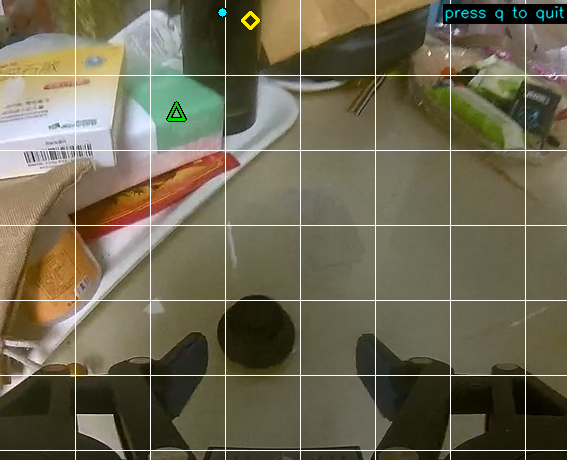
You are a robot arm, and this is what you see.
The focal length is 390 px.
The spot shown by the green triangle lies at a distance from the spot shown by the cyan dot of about 8.5 centimeters.
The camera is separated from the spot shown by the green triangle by 25.0 centimeters.
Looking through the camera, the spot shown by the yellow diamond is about 27.0 centimeters away.
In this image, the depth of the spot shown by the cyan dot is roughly 25.3 centimeters.
